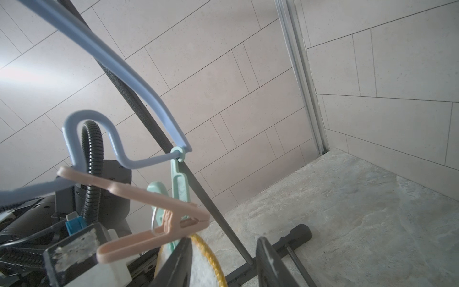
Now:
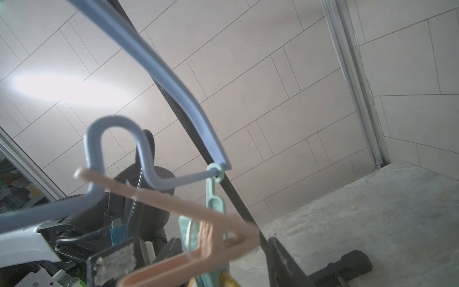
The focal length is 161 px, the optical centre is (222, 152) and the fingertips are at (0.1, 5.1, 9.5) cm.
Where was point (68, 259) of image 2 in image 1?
[11, 272]
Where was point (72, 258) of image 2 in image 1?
[17, 267]
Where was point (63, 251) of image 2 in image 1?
[6, 260]
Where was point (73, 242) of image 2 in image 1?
[18, 249]
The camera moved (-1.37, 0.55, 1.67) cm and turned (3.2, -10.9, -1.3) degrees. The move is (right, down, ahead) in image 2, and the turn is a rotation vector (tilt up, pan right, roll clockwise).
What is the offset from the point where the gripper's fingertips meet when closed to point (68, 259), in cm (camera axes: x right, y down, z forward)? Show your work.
Same point in image 1: (11, 272)
Lens distortion: small
With the camera's turn undone = (11, 272) rotated by (-3.2, 10.9, 1.3) degrees = (71, 257)
Parallax in x = 71 − 68 = 3 px, too small to triangulate
Depth ≈ 21.2 cm
Right of the camera ≈ -20.5 cm
Down from the camera ≈ 13.3 cm
From the fingertips = (right, down, depth) − fingertips = (-20.5, 13.3, 21.2) − (0.1, 5.1, 9.5) = (-20.6, 8.2, 11.7) cm
Would closing now pinch that exact spot? no
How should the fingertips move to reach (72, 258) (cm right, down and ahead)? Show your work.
Same point in image 1: (17, 267)
Lens distortion: small
With the camera's turn undone = (17, 267) rotated by (-3.2, 10.9, 1.3) degrees = (75, 254)
Parallax in y = 254 − 258 = -4 px, too small to triangulate
Depth ≈ 21.0 cm
Right of the camera ≈ -19.8 cm
Down from the camera ≈ 13.0 cm
From the fingertips = (right, down, depth) − fingertips = (-19.8, 13.0, 21.0) − (0.1, 5.1, 9.5) = (-19.9, 7.9, 11.5) cm
Would closing now pinch that exact spot? no
